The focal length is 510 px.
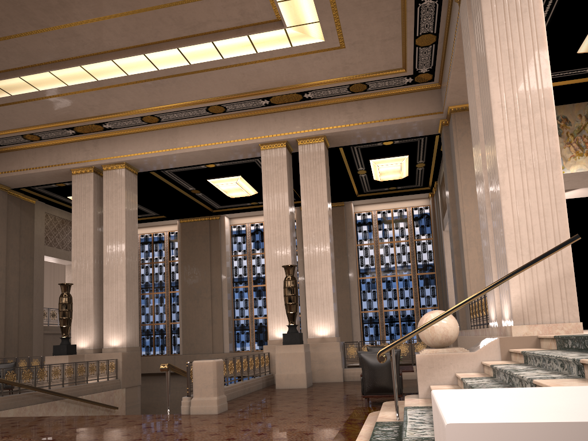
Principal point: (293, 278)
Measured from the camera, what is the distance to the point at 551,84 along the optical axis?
236 inches

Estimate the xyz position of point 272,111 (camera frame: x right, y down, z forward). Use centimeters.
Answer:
(-58, -448, 1352)

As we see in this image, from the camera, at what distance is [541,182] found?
5905 mm

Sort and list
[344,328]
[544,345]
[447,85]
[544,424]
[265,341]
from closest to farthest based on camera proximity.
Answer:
[544,424] < [544,345] < [447,85] < [344,328] < [265,341]

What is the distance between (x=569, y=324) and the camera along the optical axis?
18.6 feet

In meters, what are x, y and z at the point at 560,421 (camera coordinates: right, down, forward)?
(0.65, 0.35, 1.23)

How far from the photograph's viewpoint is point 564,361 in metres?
3.75

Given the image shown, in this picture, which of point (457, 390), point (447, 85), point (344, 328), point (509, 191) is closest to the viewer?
point (457, 390)

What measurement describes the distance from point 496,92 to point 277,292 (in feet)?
26.3

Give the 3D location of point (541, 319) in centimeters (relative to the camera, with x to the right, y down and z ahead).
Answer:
(281, 47, 575)

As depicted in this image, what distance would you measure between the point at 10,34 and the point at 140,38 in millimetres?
2538

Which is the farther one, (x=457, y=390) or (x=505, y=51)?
(x=505, y=51)

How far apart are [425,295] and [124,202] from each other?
37.6ft

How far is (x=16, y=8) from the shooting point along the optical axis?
31.0 feet

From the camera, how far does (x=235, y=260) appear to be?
21.3m

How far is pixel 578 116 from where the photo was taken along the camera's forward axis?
39.5ft

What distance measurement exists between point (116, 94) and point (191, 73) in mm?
2198

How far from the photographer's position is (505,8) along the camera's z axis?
20.4 ft

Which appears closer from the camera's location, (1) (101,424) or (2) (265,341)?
(1) (101,424)

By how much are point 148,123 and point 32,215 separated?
6.34 metres

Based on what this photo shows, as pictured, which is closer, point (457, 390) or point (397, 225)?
point (457, 390)

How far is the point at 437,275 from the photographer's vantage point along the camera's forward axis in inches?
740

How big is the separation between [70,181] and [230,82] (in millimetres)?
6808
